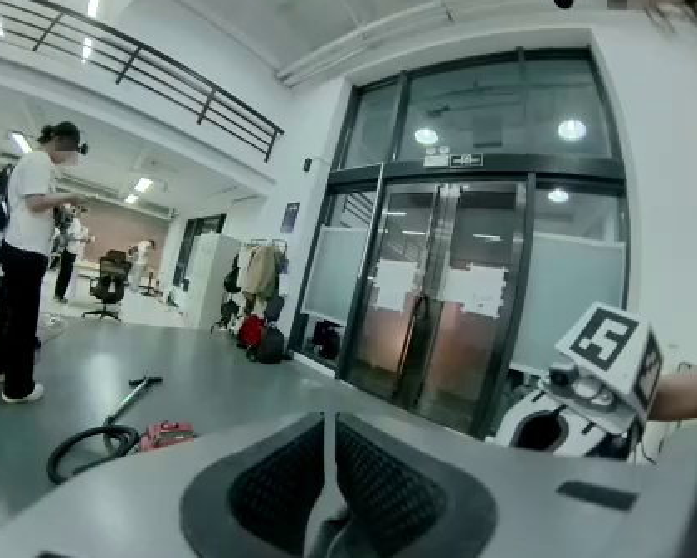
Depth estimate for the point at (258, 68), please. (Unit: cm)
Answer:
363.0cm
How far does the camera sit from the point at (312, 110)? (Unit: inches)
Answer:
152.6in
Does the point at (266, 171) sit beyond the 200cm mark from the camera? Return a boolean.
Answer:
true
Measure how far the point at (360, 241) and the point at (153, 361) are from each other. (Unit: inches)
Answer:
106.7in
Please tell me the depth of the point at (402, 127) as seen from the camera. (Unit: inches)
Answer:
127.9in
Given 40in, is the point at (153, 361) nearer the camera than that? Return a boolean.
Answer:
false
